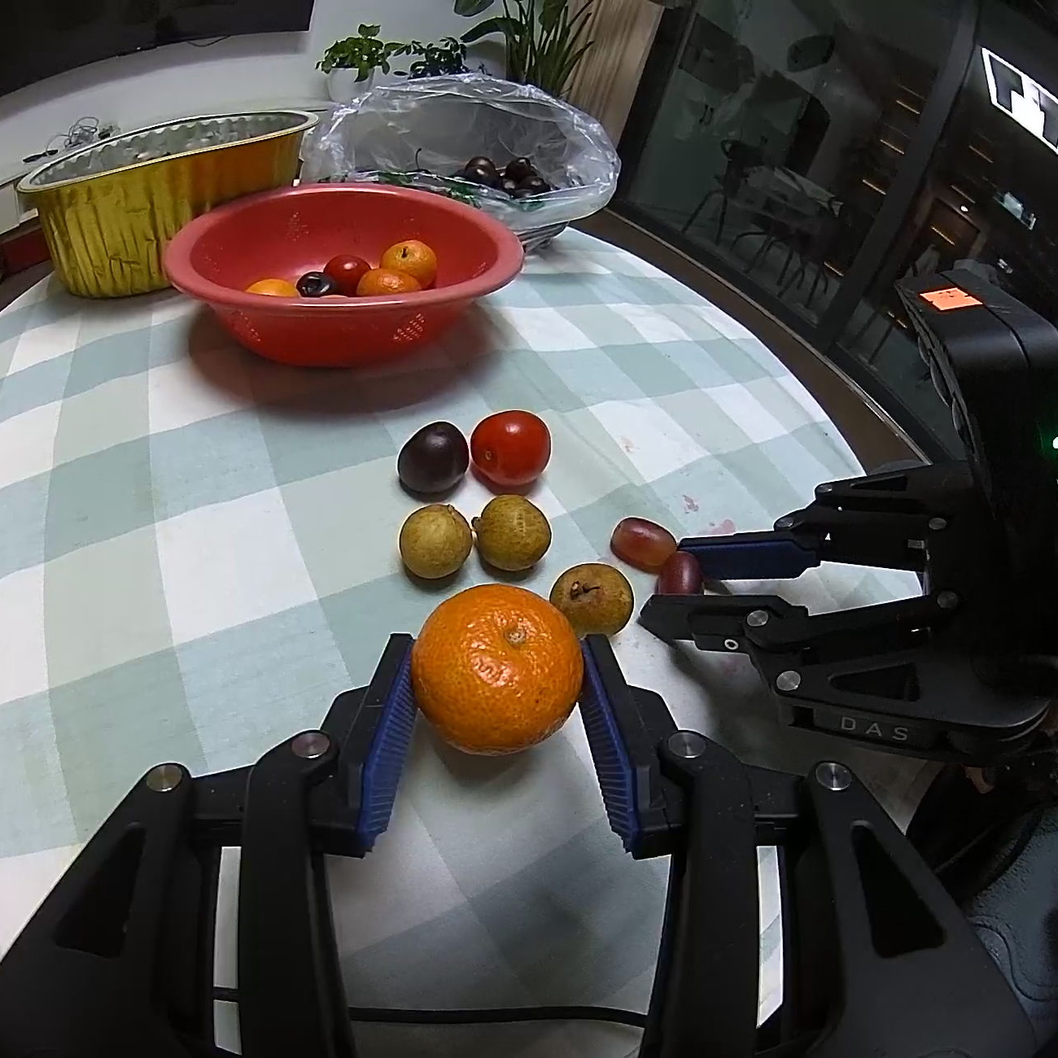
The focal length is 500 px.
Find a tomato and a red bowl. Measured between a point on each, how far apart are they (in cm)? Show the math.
Tomato: at (509, 442), depth ~ 19.6 cm
Red bowl: at (283, 233), depth ~ 27.3 cm
Gap in the image plane ~ 21.9 cm
Depth gap = 27.3 - 19.6 = 7.7 cm
Distance = sqrt(gap in the image plane**2 + depth gap**2) = sqrt(21.9**2 + 7.7**2) = 23.2 cm
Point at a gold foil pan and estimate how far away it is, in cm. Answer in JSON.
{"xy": [161, 174], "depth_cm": 18.9}
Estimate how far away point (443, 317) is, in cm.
22.9
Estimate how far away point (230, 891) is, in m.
0.094
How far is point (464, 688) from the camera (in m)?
0.096
